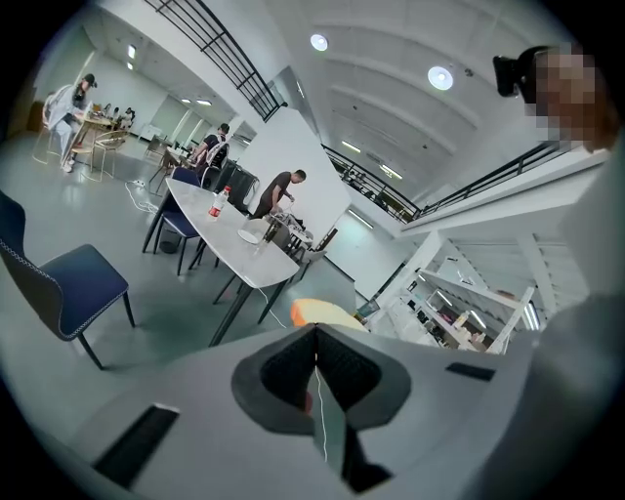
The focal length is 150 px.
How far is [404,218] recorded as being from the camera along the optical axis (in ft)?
14.61

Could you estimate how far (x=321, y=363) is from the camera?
0.310ft

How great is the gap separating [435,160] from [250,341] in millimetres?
6491

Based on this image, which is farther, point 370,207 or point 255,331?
point 370,207

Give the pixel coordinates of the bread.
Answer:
[328,313]

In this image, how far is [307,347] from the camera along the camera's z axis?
0.09m

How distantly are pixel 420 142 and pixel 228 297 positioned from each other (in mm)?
6624

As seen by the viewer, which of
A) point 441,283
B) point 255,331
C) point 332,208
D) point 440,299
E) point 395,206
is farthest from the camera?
point 395,206

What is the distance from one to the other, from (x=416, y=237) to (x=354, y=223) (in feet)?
7.88

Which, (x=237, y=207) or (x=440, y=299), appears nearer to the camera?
(x=440, y=299)

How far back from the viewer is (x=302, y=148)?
3.67m

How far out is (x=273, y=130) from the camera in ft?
12.49

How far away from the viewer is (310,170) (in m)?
3.65

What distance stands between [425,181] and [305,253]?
5561mm

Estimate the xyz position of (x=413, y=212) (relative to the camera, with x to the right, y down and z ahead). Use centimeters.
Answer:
(337.2, -126.6, 427.4)

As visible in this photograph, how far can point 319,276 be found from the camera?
3718 mm

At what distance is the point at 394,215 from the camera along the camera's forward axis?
451.6cm

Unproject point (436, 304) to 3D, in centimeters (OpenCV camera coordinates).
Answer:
(240.3, 105.7, 227.3)
